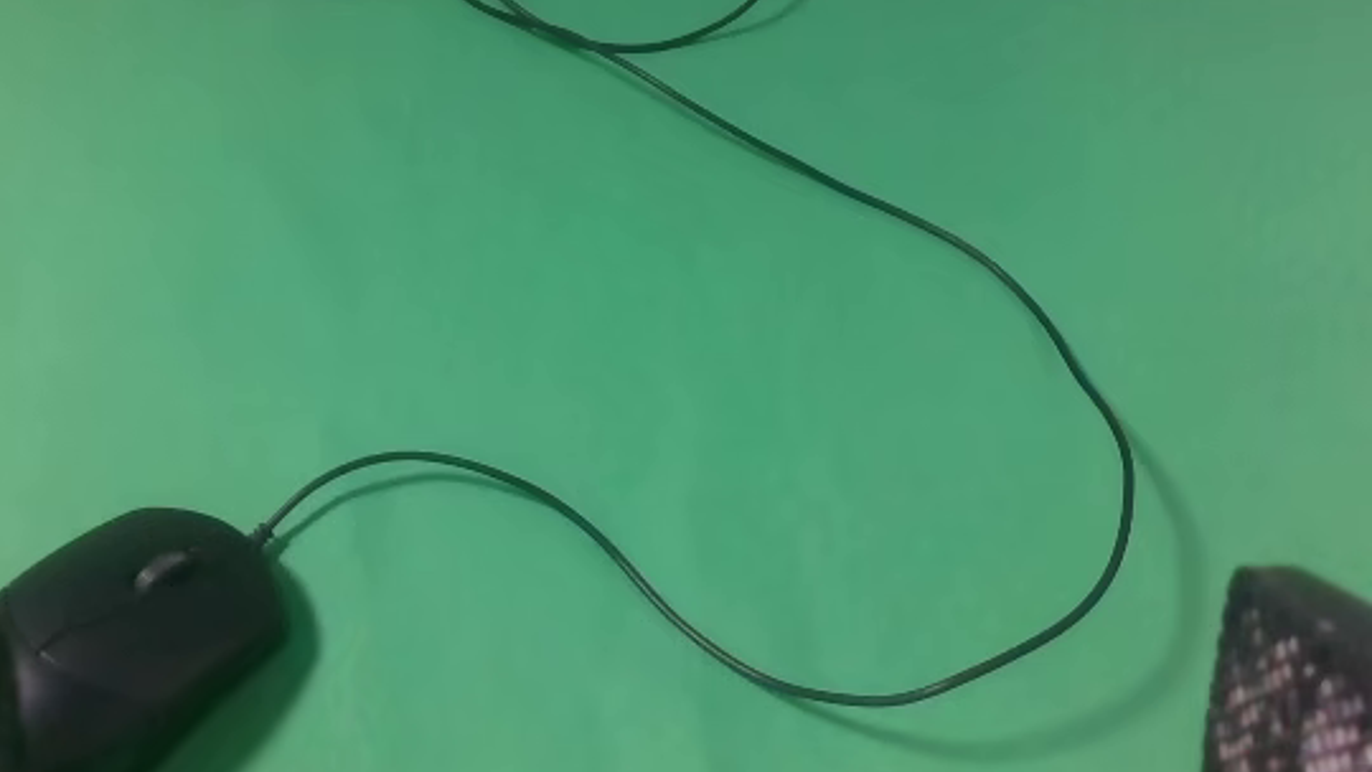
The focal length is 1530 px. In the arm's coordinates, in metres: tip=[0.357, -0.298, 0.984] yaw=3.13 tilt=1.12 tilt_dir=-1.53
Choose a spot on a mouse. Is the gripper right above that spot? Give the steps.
Mouse: pixel (133, 628)
Going straight down, the gripper lands: below the image
Offset right in the image ≈ -0.131 m
Offset up in the image ≈ 0.131 m
Image right, in the arm's axes = (cos(yaw), sin(yaw)) = (cos(3.13), sin(3.13)) = (-1.000, 0.012)
Image up, in the arm's axes = (-sin(yaw), cos(yaw)) = (-0.012, -1.000)
Move = offset right × image right + offset up × image up = -0.131 × (-1.000, 0.012) + 0.131 × (-0.012, -1.000) = (0.129, -0.133) m
New position = tip + move = (0.357, -0.298) + (0.129, -0.133) = (0.486, -0.431) m
Distance to move = √(0.129² + (-0.133)²) = 0.185 m
Lined up (within 0.02 m)? 0.185 ≥ 0.02, so no
